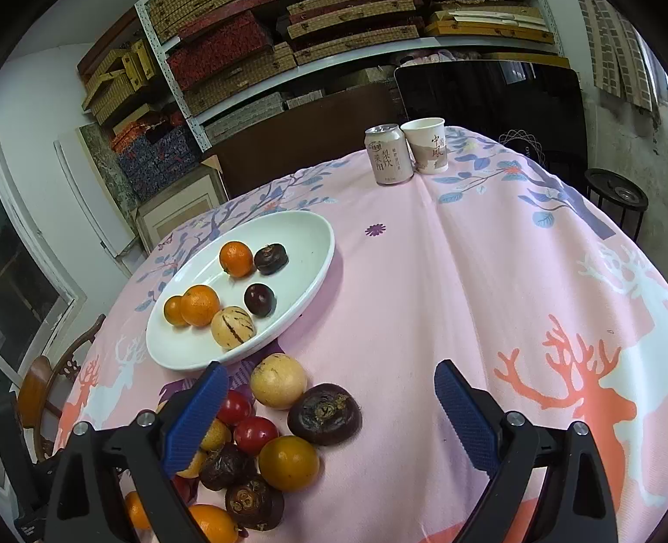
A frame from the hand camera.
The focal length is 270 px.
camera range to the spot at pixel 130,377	26 centimeters
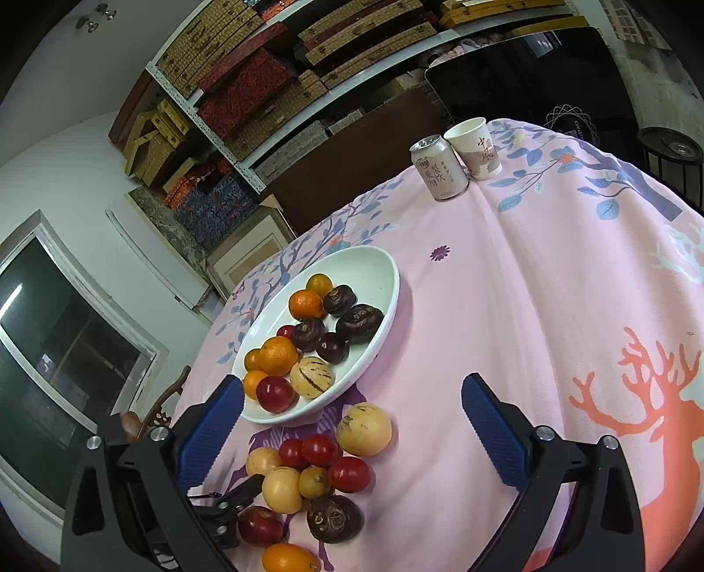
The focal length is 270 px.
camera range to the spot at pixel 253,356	32 centimeters
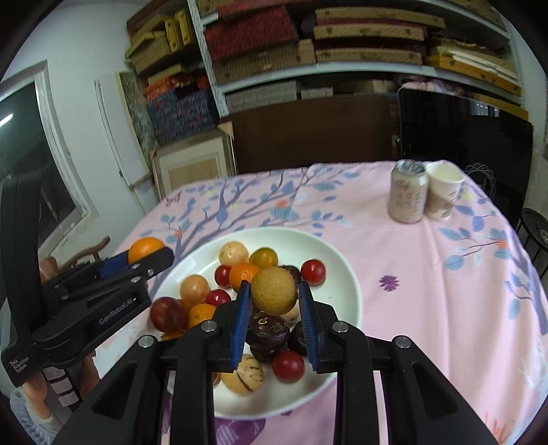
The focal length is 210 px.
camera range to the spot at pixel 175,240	40 centimeters
